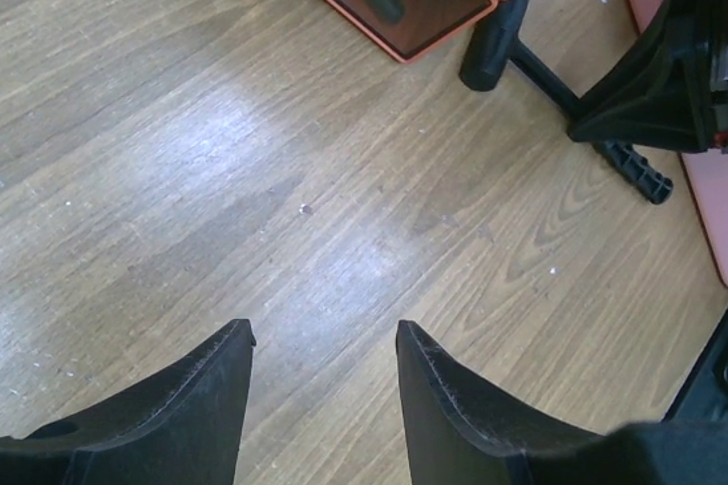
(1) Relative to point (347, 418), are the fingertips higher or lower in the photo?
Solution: Higher.
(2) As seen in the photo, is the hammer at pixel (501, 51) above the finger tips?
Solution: Yes.
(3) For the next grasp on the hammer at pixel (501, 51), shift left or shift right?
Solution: Right.
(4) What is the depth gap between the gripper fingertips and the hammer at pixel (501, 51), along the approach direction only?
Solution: Approx. 0.216 metres.
